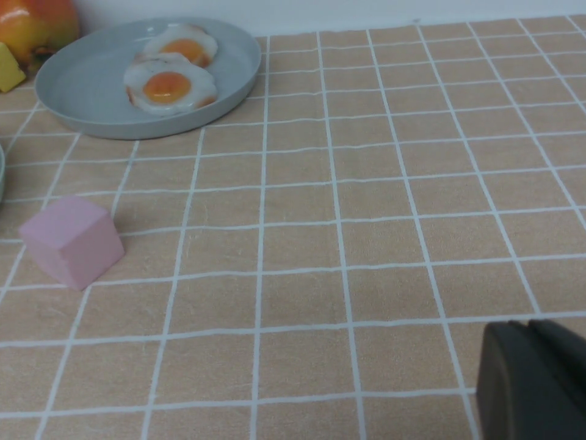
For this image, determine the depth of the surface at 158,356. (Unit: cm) Roughly 27.7 centimetres.
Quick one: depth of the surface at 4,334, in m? It's roughly 0.294 metres from the lens.
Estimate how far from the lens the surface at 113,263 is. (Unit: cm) Depth: 32.5 centimetres.
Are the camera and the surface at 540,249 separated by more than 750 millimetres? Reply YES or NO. NO
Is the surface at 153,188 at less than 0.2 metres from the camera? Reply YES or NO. NO
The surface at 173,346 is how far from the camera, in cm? The surface at 173,346 sits about 28.0 centimetres away.
